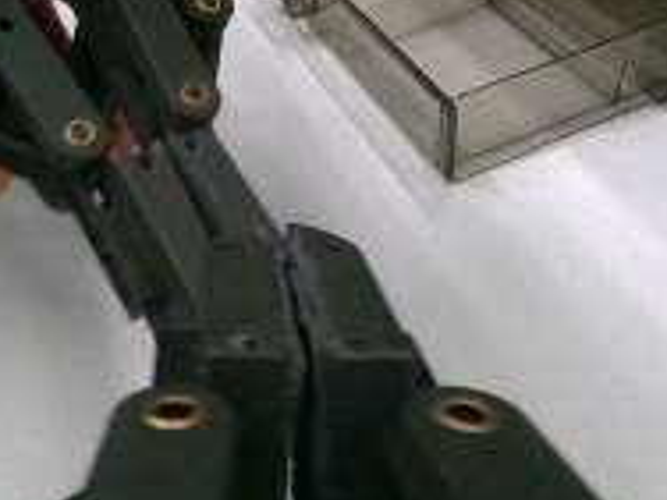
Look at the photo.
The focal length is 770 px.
Which has the lower depth value, the surface at (658, 239) or the surface at (8, 140)?
the surface at (8, 140)

Let me know the depth of the surface at (243, 125). [cm]
approximately 27.7 centimetres

Looking at this photo, what's the depth of the surface at (477, 278), in cm?
approximately 22.8 centimetres

